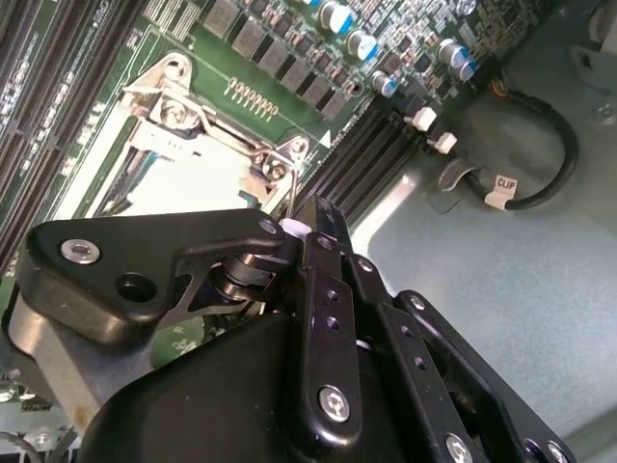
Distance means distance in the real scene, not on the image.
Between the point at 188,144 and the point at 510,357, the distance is 6 inches.
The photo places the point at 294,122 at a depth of 6 inches.
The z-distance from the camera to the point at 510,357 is 6 inches.
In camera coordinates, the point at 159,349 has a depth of 8 inches.
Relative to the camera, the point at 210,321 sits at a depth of 8 inches.
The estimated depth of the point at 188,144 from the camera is 5 inches.
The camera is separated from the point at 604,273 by 5 inches.
